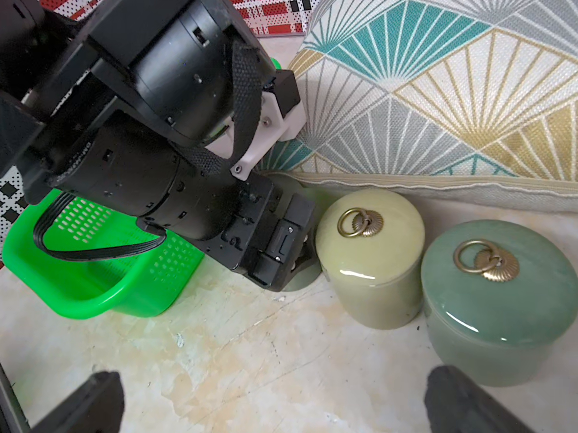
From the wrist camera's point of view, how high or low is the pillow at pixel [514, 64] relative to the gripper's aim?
7.0 cm up
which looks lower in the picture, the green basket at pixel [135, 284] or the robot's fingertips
the robot's fingertips
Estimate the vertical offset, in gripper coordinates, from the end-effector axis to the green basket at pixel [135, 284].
10.4 cm down
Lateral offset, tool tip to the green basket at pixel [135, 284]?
12.3 cm left
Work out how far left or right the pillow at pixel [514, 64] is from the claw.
16.0 cm right
